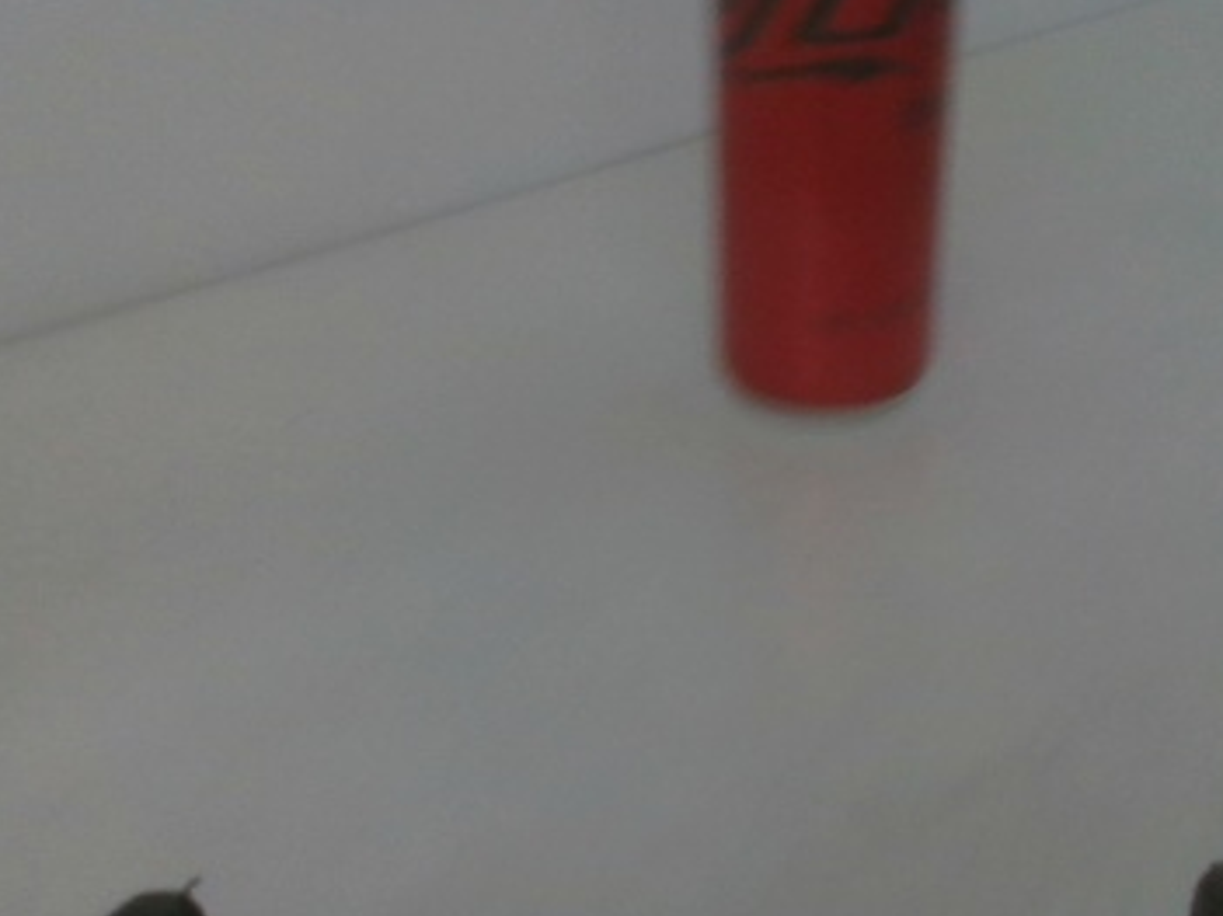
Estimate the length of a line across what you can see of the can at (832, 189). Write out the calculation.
Physical span ~ 5.2 cm
Opposite edges: (719, 189), (939, 189)
Apparent span = 939 - 719 = 220 px
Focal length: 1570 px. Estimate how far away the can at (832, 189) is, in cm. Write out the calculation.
Depth = focal length * physical span / apparent span = 1570 * 5.2 / 220 = 37.1 cm
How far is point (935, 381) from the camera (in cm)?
41.9
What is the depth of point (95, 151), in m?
0.474
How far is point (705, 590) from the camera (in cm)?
34.7
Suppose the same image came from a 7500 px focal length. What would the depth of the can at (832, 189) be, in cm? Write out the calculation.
Depth = focal length * physical span / apparent span = 7500 * 5.2 / 220 = 177.3 cm
